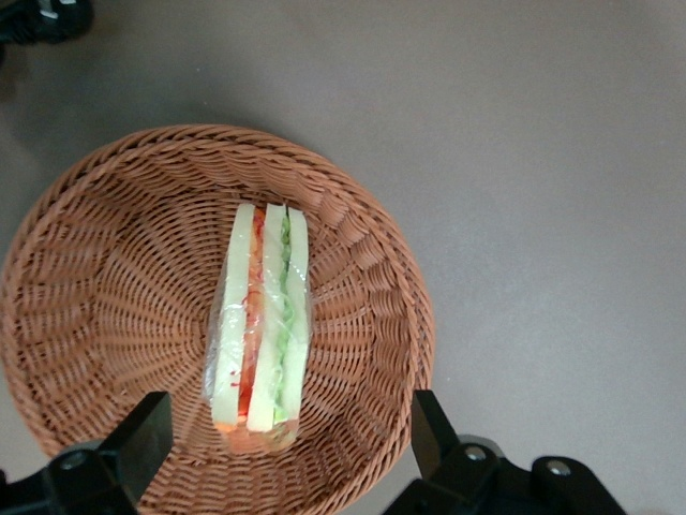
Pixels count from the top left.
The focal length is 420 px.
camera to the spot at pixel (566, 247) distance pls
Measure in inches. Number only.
12.6
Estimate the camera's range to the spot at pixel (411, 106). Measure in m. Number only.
0.303
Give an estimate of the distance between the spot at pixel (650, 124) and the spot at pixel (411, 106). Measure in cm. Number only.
17.8
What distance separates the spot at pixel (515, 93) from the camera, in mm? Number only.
302
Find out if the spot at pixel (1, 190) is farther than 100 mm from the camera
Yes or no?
yes
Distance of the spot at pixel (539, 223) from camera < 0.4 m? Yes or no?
yes
